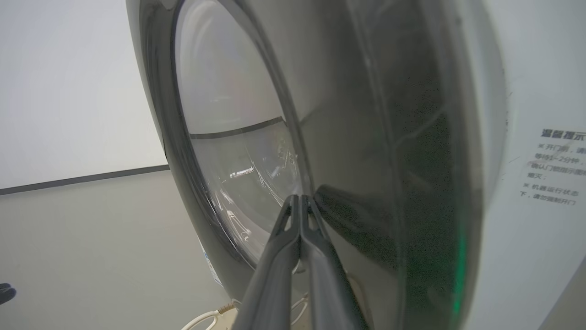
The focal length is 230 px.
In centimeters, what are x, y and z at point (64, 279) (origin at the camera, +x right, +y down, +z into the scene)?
(-71.6, 36.1, 67.3)

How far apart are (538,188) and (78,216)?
141.0cm

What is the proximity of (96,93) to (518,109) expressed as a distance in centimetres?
151.3

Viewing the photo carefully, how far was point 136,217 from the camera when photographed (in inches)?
37.88

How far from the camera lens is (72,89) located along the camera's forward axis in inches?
40.82

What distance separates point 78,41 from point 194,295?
123.0cm

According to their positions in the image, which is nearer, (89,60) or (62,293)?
(62,293)

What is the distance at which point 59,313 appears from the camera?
0.568 metres

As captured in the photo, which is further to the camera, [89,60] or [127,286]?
[89,60]

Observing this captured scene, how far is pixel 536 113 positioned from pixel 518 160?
0.027 metres

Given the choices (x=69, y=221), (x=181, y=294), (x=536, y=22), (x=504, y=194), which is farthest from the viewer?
(x=69, y=221)

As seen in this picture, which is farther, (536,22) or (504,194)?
(504,194)

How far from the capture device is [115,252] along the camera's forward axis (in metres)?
0.773

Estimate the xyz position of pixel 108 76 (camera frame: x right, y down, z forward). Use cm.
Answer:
(-91.9, -44.3, 109.8)

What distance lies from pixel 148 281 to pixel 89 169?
36.71 inches

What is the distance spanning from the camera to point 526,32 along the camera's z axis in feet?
0.346

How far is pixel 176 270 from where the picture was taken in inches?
26.91

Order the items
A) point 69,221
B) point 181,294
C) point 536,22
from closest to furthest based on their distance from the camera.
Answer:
point 536,22
point 181,294
point 69,221

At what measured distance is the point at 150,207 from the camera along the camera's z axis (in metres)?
1.025

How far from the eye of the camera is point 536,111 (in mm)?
113

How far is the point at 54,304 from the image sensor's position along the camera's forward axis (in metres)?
0.598

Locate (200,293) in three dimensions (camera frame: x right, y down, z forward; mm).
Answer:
(-246, 346, 600)

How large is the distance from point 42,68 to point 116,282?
3.297 ft
